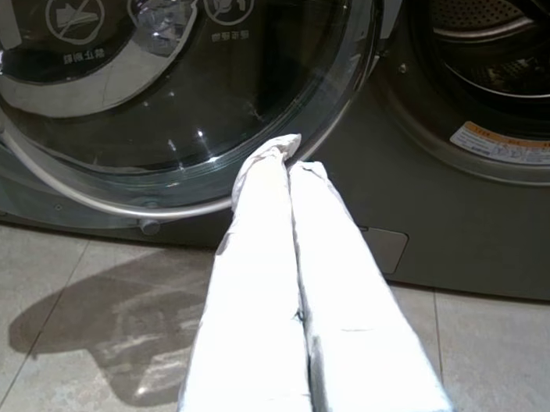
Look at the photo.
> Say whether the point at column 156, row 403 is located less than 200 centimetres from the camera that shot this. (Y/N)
Y
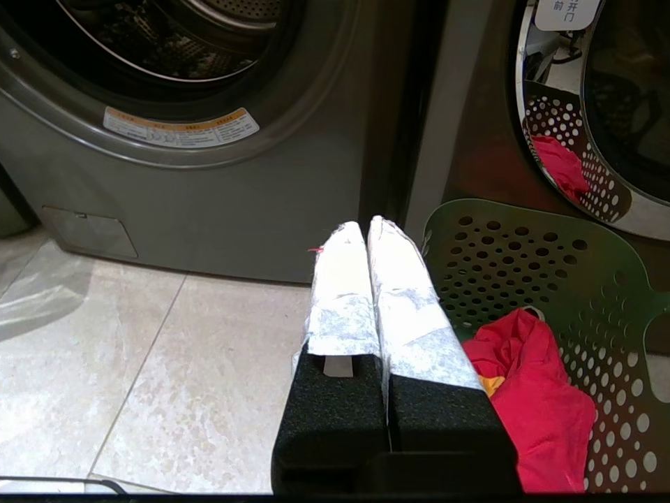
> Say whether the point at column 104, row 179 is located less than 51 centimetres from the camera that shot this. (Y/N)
N
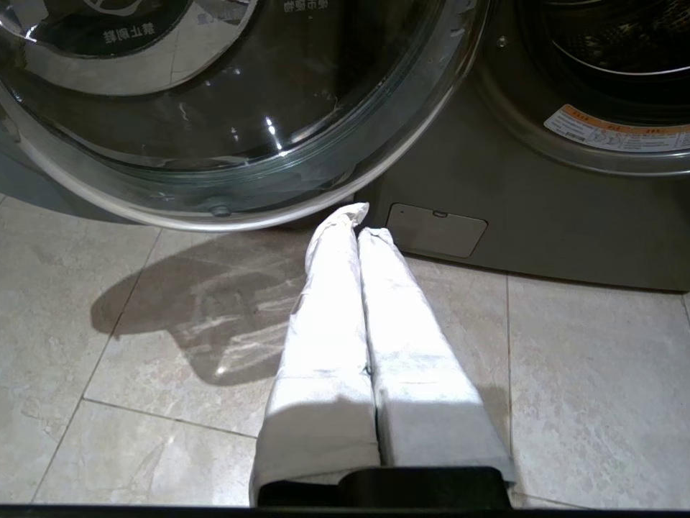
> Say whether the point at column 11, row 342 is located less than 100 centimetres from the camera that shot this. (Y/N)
Y
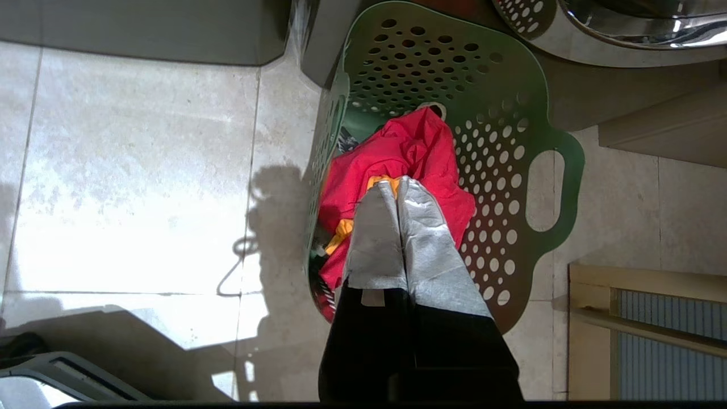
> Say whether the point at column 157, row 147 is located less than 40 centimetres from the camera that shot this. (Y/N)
N
